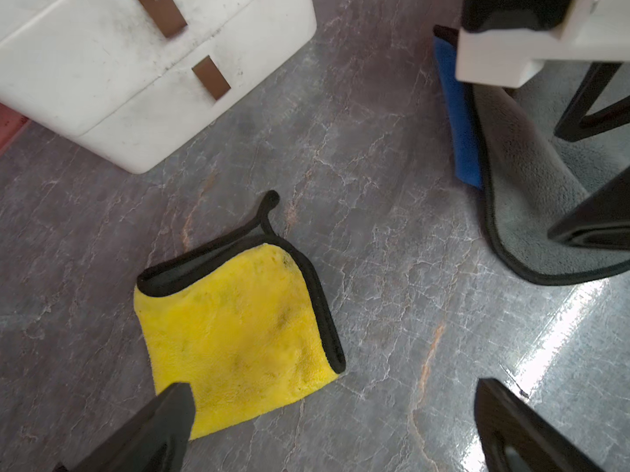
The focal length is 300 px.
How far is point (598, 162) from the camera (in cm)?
26.6
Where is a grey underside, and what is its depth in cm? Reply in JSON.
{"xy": [549, 171], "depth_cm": 25.2}
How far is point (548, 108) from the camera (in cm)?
28.4
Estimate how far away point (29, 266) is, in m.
0.33
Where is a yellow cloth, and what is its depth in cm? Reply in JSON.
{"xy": [233, 332], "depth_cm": 25.9}
